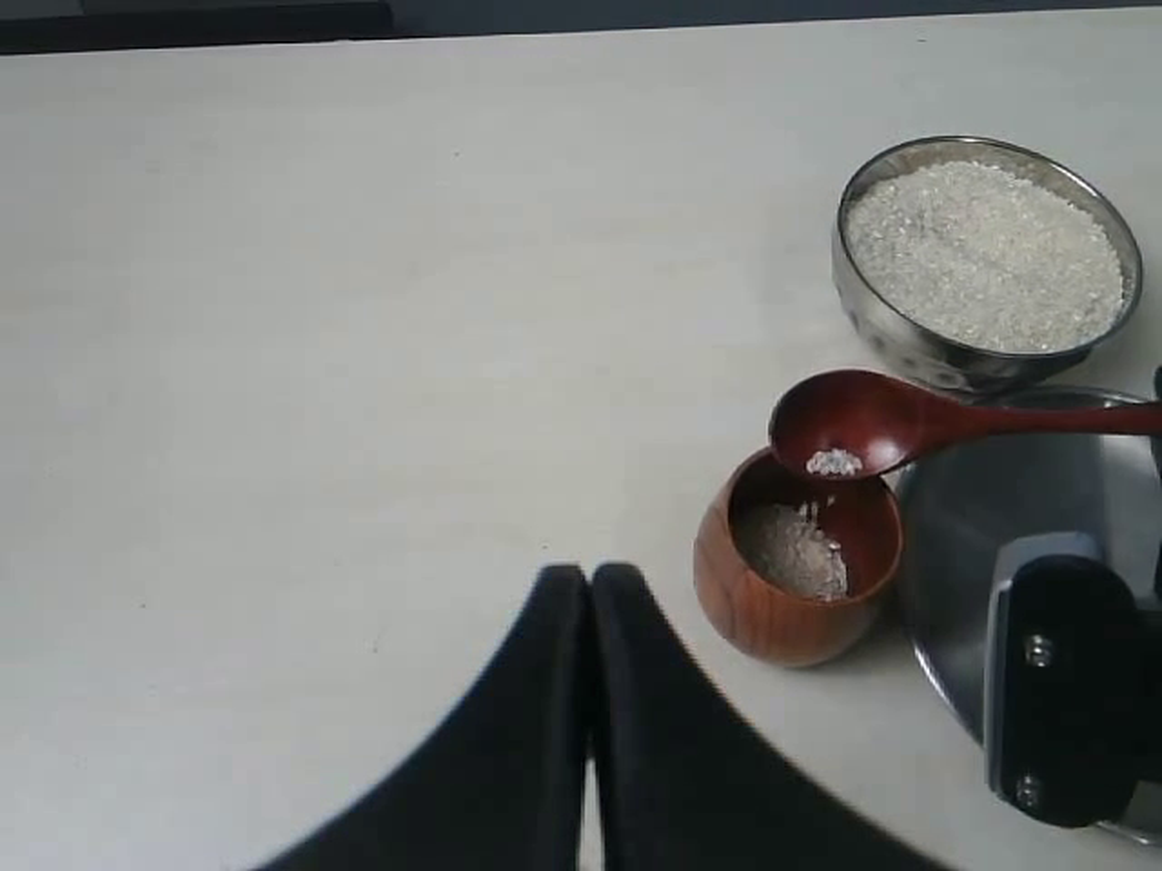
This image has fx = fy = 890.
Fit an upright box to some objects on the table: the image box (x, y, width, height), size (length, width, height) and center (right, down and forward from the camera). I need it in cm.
brown wooden cup: [694, 448, 210, 218]; [7.2, 6.9, 7.6]; [8.1, 5.4, 36.2] cm

